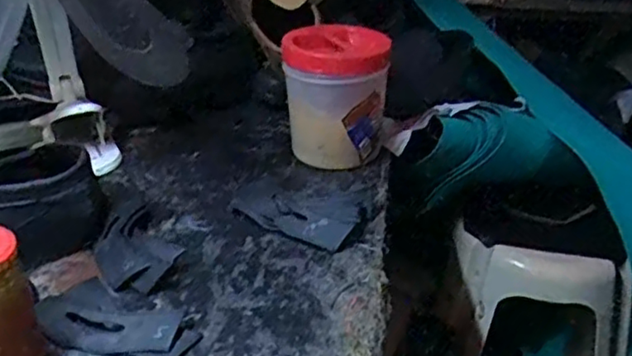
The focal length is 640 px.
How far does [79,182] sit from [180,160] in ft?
0.67

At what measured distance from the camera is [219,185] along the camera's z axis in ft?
2.37

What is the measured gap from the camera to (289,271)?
1.910 feet

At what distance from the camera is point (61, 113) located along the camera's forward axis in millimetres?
731

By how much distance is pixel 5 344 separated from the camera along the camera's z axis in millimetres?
443

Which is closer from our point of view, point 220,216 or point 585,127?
point 220,216

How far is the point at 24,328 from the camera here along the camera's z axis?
1.482 feet

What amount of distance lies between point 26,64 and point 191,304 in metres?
0.49

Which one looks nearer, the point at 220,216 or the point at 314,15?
the point at 220,216

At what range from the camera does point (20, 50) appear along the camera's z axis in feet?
2.77

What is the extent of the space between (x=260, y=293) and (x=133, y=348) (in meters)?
0.12

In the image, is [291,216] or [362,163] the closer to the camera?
[291,216]

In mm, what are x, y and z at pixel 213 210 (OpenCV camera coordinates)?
(-107, 34, 667)

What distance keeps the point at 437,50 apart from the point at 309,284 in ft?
1.64

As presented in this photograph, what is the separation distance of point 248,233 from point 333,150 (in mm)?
151

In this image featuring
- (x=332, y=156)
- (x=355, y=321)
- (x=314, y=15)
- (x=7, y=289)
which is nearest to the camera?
(x=7, y=289)

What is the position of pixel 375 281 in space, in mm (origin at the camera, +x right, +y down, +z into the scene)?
(53, 90, 566)

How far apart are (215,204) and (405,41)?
1.466 ft

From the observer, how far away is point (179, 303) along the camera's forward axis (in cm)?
54.9

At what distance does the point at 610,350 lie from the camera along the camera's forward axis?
3.138 ft

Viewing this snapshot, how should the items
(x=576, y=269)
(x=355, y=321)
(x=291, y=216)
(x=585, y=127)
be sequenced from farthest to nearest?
(x=585, y=127)
(x=576, y=269)
(x=291, y=216)
(x=355, y=321)

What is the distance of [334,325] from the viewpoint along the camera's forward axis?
517 millimetres

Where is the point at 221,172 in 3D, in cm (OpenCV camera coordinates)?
(-11.0, -0.6, 75.1)
